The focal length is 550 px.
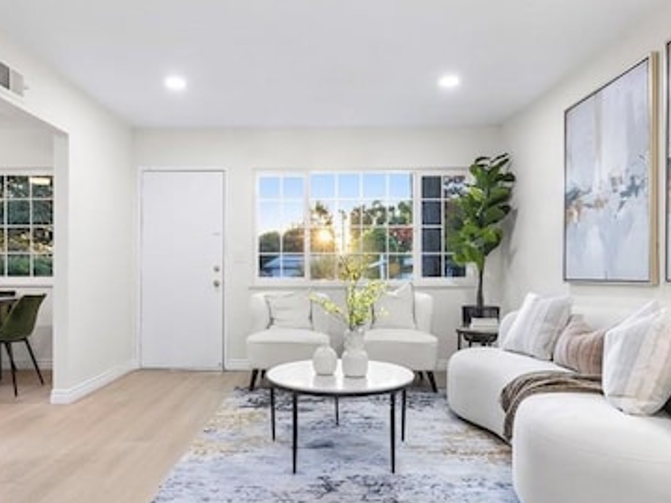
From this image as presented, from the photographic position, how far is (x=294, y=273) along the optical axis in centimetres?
594

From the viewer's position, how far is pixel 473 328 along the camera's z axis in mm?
4975

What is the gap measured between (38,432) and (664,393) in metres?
3.56

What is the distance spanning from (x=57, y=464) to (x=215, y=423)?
3.54 ft

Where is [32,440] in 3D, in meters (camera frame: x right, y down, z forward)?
(-1.92, 1.19, 3.30)

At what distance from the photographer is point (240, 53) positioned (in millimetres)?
3878

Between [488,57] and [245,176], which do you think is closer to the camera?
[488,57]

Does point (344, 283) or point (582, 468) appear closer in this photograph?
point (582, 468)

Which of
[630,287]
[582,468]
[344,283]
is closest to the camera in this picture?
[582,468]

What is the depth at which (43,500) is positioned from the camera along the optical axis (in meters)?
2.43

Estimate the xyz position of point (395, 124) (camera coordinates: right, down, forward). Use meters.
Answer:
(0.60, -1.29, 5.83)

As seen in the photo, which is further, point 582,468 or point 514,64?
point 514,64

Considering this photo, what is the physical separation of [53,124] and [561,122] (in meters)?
3.96

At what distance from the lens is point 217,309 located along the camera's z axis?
5840 mm

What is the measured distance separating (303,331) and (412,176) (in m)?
2.12

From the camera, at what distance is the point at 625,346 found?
7.92 ft

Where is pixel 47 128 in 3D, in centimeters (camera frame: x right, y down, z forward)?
(-220, -93, 416)

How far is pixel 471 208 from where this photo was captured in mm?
5475

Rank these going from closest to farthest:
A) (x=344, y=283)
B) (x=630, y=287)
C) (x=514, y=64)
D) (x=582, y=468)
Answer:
(x=582, y=468)
(x=630, y=287)
(x=514, y=64)
(x=344, y=283)

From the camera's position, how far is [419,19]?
11.2 ft

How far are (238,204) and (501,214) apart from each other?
270 centimetres

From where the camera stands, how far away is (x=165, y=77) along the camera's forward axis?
434 centimetres

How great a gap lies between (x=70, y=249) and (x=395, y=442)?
9.96ft
